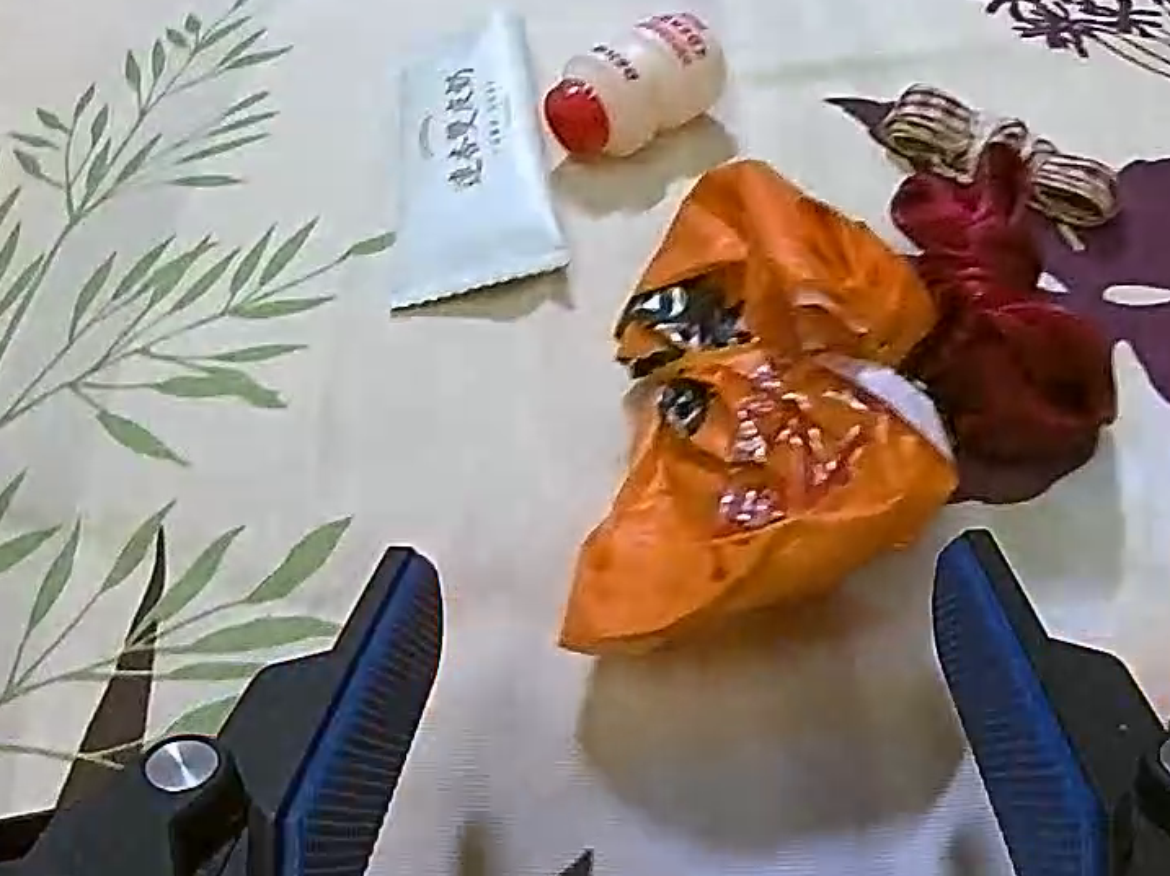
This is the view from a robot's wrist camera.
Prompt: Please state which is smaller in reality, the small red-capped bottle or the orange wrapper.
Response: The small red-capped bottle

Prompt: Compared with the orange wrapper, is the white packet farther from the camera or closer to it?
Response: Farther

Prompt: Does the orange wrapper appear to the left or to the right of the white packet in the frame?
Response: Right

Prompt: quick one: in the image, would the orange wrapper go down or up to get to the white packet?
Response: Up

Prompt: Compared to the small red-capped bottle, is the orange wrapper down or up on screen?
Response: Down

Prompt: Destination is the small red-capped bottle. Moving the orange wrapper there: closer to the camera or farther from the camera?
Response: Farther

